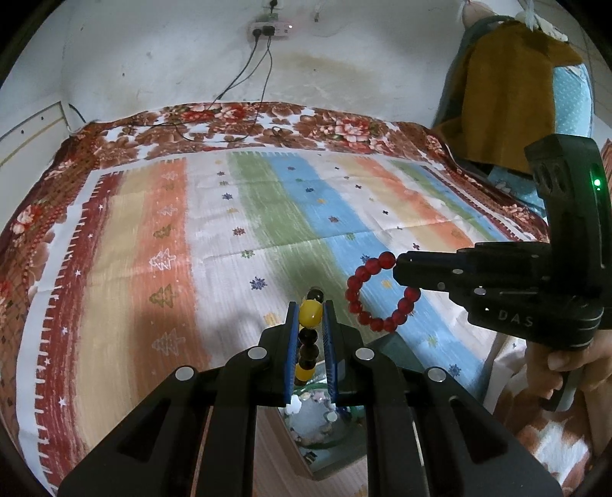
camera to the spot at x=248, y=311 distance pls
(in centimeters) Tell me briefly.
In camera coordinates, the spot at x=248, y=311 has a depth of 27.8 centimeters.
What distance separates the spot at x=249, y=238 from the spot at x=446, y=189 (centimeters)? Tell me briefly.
From the spot at x=249, y=238 to the spot at x=446, y=189 it is 81.8 centimeters.
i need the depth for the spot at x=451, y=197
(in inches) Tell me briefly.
Looking through the camera, the spot at x=451, y=197 is about 29.8 inches away.
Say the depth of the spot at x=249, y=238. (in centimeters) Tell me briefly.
The camera is separated from the spot at x=249, y=238 by 38.0 centimeters.
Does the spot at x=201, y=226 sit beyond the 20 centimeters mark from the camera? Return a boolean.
true
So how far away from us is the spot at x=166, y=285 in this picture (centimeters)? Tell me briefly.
In this image, the depth of the spot at x=166, y=285 is roughly 27.3 centimeters.
